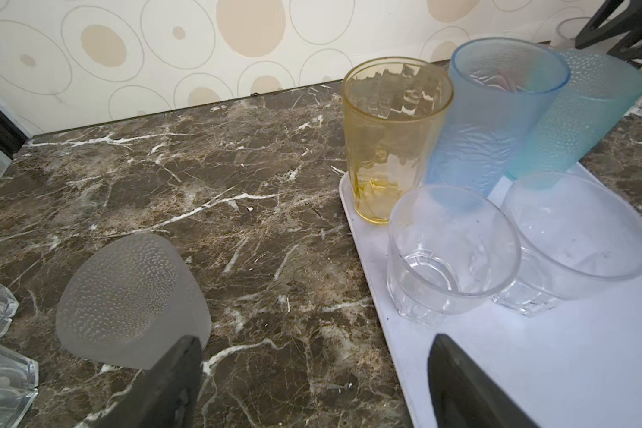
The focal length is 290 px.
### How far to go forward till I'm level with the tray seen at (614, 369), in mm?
Approx. 74 millimeters.

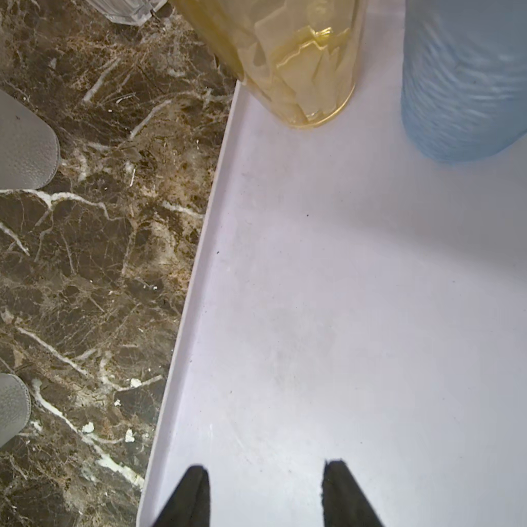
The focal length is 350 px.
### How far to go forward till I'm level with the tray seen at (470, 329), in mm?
Approx. 101 millimeters.

